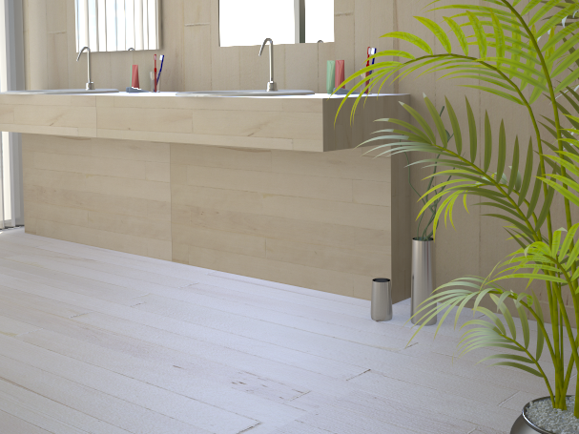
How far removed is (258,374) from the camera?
2.48 metres

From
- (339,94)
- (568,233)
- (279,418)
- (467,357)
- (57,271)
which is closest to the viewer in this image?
(568,233)

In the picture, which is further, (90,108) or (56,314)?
(90,108)

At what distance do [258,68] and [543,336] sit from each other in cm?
220

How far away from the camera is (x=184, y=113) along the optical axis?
3.17 metres

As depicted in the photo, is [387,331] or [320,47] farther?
[320,47]

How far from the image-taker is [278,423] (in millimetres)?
2141

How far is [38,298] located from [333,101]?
143cm

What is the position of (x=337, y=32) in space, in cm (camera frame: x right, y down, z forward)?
(19, -73, 331)

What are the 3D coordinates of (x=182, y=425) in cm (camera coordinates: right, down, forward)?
(-26, 51, 214)

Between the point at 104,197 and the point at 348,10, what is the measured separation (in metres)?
1.65

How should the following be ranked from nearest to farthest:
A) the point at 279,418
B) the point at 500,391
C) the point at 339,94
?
the point at 279,418 → the point at 500,391 → the point at 339,94

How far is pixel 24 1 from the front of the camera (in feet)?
15.4

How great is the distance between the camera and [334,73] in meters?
3.25

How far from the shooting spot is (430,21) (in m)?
1.39

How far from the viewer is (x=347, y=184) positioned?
3215mm

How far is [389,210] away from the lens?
10.2 feet

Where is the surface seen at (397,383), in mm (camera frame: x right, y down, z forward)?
(298, 456, 2379)

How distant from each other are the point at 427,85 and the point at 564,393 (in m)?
1.65

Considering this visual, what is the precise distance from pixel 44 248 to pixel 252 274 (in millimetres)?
1262

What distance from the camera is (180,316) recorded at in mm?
3067

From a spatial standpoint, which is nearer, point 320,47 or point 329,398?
point 329,398

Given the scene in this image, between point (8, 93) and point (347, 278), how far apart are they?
1.84 meters
